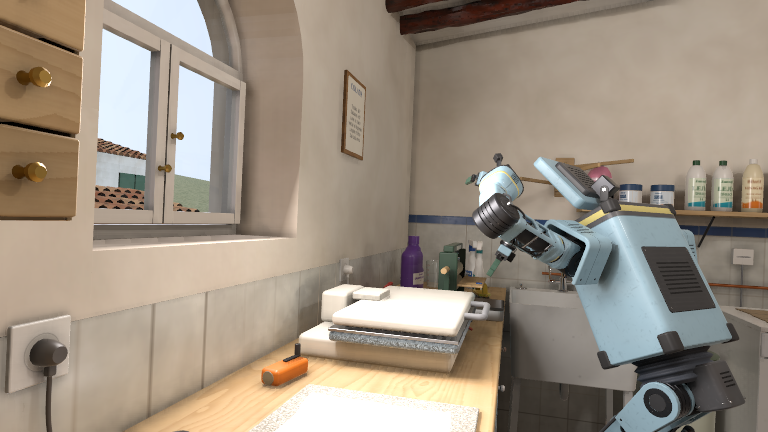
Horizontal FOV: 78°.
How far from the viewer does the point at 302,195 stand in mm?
1418

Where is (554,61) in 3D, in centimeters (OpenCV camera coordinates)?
(96.4, -87.3, 268.2)

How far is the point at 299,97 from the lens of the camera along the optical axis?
1.394m

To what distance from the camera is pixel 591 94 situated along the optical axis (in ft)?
8.625

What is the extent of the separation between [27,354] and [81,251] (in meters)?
0.152

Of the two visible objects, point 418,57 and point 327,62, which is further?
point 418,57

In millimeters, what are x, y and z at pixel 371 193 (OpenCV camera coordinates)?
(-56, -100, 2108)

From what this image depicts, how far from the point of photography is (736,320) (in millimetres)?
2095

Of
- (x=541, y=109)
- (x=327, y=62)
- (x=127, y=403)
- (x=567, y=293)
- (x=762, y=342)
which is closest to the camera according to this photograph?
(x=127, y=403)

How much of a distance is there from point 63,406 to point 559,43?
108.87 inches

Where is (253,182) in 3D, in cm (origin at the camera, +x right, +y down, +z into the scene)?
(-39.3, -10.1, 142.9)

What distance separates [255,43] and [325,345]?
89.7 centimetres

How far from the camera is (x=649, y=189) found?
2.546m

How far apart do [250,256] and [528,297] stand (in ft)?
6.059

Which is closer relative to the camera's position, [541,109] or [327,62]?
[327,62]

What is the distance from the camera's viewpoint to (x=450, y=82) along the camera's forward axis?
2.833 meters

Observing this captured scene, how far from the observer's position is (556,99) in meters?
2.676

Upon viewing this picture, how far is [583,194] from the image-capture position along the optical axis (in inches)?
61.99

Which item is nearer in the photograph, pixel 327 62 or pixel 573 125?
pixel 327 62

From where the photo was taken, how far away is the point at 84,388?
0.707 m

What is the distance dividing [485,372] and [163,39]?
1.088 m

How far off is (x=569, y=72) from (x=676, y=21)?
58.2 cm

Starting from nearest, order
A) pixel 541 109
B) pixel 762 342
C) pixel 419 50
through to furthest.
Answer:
pixel 762 342 < pixel 541 109 < pixel 419 50
